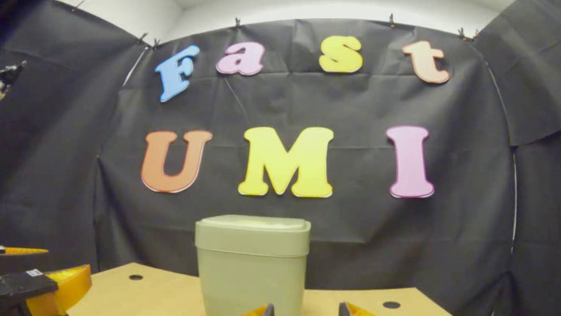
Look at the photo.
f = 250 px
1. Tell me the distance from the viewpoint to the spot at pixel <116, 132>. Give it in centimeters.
101.0
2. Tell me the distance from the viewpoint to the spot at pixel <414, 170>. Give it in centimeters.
77.2
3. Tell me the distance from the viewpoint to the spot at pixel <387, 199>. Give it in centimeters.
78.0
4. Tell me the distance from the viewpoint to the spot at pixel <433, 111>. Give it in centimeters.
79.9
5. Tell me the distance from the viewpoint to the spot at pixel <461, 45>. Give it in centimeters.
81.5
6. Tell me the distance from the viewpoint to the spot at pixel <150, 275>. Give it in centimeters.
72.4
